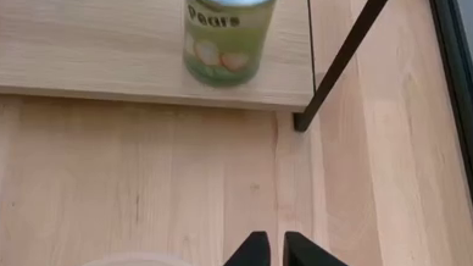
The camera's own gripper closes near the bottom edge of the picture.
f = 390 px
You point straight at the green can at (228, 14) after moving 1.9 cm to the left and 7.1 cm up.
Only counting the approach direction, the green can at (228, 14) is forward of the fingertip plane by 18.5 cm.
